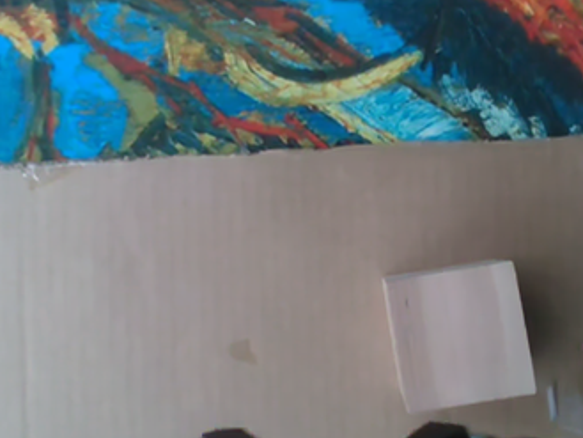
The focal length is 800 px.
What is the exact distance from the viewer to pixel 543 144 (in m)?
0.414

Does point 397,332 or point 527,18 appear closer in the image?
point 397,332

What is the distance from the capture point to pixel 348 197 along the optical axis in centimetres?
42.1

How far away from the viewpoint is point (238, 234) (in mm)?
423

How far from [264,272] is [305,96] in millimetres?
96

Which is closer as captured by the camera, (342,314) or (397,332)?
(397,332)

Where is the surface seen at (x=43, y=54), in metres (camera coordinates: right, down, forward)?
(-0.132, -0.088, 0.439)

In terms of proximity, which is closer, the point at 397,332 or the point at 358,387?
the point at 397,332

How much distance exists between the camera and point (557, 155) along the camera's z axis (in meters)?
0.413

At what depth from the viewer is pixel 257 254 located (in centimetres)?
42.2

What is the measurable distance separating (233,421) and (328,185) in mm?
132

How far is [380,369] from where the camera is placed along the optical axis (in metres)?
0.415

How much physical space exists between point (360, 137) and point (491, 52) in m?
0.084

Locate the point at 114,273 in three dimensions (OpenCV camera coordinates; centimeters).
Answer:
(-9.2, 2.9, 42.8)

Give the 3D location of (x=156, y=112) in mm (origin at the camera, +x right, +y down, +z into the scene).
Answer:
(-72, -57, 434)

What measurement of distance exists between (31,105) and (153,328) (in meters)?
0.136

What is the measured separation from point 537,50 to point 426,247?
12.1 cm

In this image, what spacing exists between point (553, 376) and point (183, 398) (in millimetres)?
193

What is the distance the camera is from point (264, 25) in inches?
16.96

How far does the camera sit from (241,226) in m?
0.423

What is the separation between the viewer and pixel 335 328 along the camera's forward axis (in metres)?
0.417
